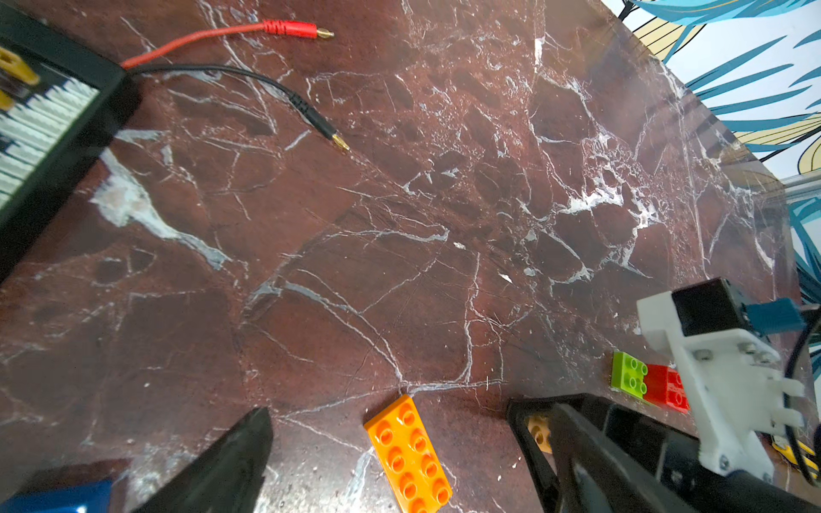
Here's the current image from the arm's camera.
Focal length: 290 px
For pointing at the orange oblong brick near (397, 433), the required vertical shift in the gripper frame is down.
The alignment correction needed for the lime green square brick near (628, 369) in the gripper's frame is 0.207 m to the right and 0.123 m down.
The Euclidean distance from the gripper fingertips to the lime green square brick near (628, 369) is 0.275 m.
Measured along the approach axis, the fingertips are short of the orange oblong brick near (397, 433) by 0.046 m.
